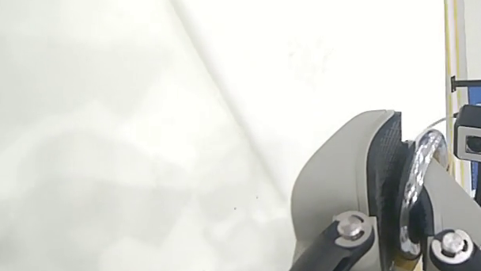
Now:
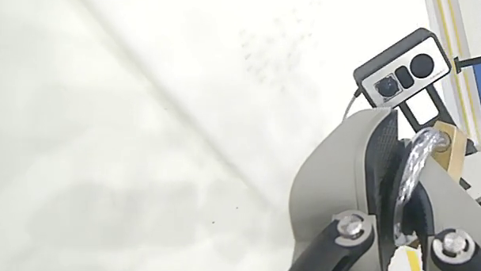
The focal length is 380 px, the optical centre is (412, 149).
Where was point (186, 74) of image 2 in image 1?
[237, 63]
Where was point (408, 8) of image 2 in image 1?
[430, 27]
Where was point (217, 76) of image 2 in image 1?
[262, 69]
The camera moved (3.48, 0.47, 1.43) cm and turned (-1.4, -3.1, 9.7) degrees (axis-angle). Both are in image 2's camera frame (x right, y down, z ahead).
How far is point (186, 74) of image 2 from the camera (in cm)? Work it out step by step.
In image 1: (237, 63)
Lens distortion: too large to triangulate
Depth by eye: about 24.3 cm
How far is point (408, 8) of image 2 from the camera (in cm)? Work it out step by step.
In image 1: (430, 27)
Lens distortion: small
Corrected for the turn = (430, 27) rotated by (1.4, 3.1, -9.7) degrees = (429, 13)
Parallax in x = 429 - 408 = 21 px
Pixels from centre = 429 - 412 = 17 px
Depth = (focal length * move right - pixels from centre * move ahead) / parallax = (380 * 3.48 - 17 * 1.43) / 21 = (1322.4 - 24.31) / 21 = 1298.09 / 21 = 61.8 cm
